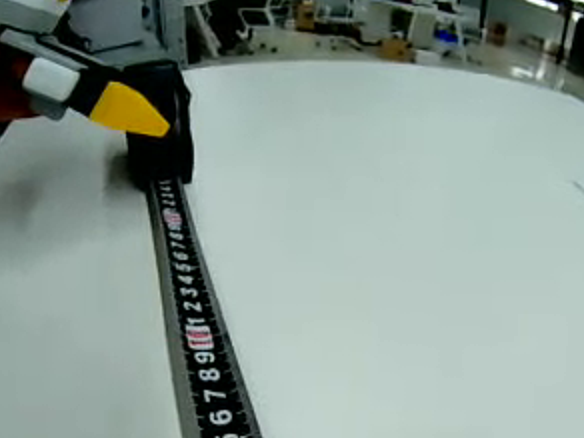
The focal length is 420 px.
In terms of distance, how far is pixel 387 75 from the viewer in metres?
0.630

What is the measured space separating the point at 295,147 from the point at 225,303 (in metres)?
0.198

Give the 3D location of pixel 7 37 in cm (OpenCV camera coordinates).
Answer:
(-17.0, -13.0, 20.7)

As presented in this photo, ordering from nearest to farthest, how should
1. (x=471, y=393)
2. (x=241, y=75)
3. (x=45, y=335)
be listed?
(x=471, y=393)
(x=45, y=335)
(x=241, y=75)

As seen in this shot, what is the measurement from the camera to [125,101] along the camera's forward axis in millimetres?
251

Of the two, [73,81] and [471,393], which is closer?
[471,393]

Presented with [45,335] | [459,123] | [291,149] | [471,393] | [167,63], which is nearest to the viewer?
[471,393]

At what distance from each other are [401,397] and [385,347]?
0.089 feet

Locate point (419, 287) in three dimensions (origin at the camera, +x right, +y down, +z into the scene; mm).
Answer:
(65, 33, 210)

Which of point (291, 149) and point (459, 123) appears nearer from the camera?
point (291, 149)

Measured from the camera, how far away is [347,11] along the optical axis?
184.39 inches

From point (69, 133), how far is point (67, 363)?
0.362 meters

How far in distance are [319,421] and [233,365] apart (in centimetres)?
4.1

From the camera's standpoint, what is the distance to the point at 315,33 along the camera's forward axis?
4.744m

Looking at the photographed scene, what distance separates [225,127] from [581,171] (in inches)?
14.79

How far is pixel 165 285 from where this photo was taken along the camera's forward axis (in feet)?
0.670

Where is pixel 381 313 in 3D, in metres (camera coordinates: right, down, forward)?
(0.042, 0.043, 0.193)

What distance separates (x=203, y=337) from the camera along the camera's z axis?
16.8 centimetres

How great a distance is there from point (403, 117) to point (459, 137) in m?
0.067

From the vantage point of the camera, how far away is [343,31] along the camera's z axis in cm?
469.7

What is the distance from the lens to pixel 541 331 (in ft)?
0.590

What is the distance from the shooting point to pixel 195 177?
1.051 feet

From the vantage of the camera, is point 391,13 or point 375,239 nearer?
point 375,239
